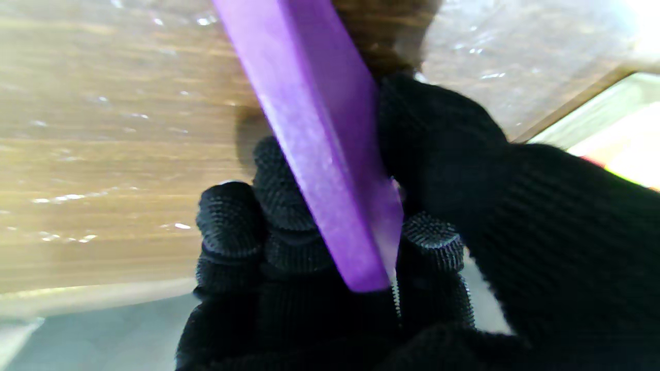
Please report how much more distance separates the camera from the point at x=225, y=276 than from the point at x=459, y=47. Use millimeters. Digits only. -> 32
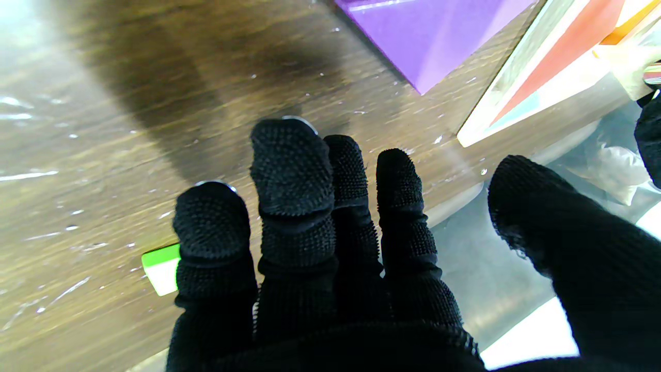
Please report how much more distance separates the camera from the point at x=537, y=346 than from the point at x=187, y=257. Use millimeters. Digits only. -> 341
